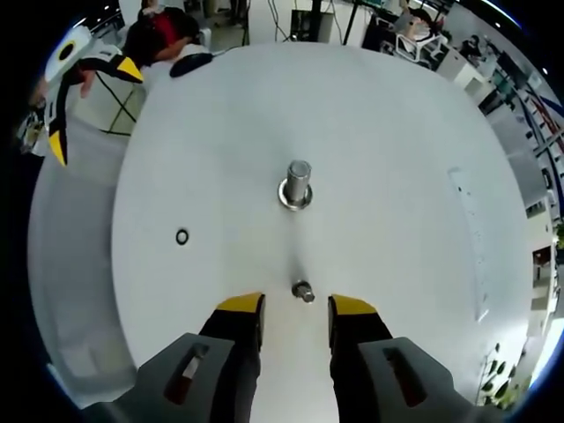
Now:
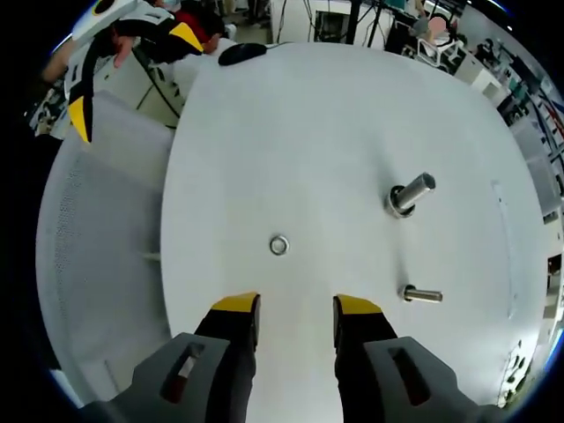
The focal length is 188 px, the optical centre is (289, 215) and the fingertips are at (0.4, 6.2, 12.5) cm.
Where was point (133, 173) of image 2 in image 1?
[98, 181]
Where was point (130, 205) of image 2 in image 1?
[95, 209]
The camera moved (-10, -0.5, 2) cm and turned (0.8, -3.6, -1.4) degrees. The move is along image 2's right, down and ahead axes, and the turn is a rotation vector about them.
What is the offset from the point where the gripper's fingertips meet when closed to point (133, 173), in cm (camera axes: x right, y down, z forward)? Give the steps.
In image 1: (98, 181)
Lens distortion: too large to triangulate
Depth by eye: about 18.2 cm
Right of the camera: about -20.9 cm
Down from the camera: about -5.7 cm
Offset = (right, down, depth) - fingertips = (-20.9, -5.7, 18.2) - (0.4, 6.2, 12.5) = (-21.3, -11.9, 5.7) cm
Between the fingers? no
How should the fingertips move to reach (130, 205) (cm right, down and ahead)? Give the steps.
In image 1: (95, 209)
Lens distortion: too large to triangulate
Depth by eye: about 17.8 cm
Right of the camera: about -20.5 cm
Down from the camera: about -1.3 cm
Offset = (right, down, depth) - fingertips = (-20.5, -1.3, 17.8) - (0.4, 6.2, 12.5) = (-20.9, -7.5, 5.3) cm
Between the fingers? no
